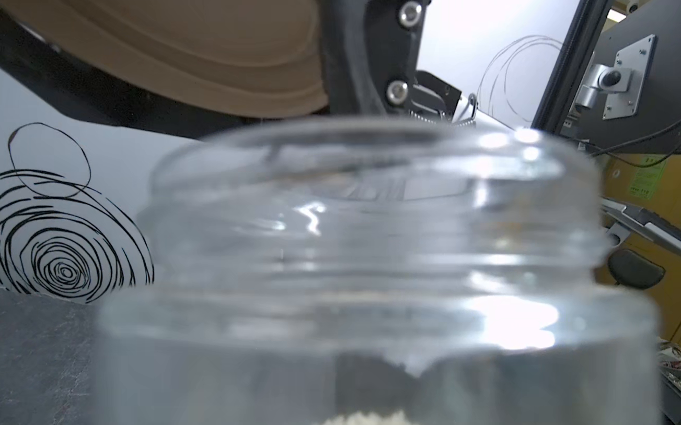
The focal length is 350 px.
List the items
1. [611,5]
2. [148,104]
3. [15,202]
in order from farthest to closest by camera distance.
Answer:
[15,202] > [611,5] > [148,104]

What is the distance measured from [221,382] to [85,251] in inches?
28.68

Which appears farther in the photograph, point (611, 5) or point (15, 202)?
point (15, 202)

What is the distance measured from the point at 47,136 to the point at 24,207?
130 mm

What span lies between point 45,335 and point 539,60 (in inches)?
36.00

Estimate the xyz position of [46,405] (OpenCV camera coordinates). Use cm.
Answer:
(-36.5, 22.8, 44.3)

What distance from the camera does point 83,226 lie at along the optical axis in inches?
26.28

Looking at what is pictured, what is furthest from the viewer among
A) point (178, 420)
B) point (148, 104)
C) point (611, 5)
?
point (611, 5)

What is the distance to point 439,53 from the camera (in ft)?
2.028

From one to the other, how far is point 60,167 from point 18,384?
333 mm

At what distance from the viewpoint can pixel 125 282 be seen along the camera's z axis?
2.276 ft

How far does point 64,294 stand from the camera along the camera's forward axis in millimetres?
696

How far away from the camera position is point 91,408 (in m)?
0.451

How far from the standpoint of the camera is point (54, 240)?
671 mm

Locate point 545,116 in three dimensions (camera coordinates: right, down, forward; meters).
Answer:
(0.378, -0.163, 0.635)

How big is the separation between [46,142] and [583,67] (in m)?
0.914

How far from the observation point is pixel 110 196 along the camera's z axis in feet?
2.150

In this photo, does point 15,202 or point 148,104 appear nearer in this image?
point 148,104

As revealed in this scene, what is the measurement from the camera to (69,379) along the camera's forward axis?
19.12 inches

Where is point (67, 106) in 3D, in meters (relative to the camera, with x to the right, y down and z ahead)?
(-0.085, -0.030, 0.121)

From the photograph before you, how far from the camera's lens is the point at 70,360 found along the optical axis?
1.697ft

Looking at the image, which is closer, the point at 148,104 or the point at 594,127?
the point at 148,104

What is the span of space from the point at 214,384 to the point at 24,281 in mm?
812
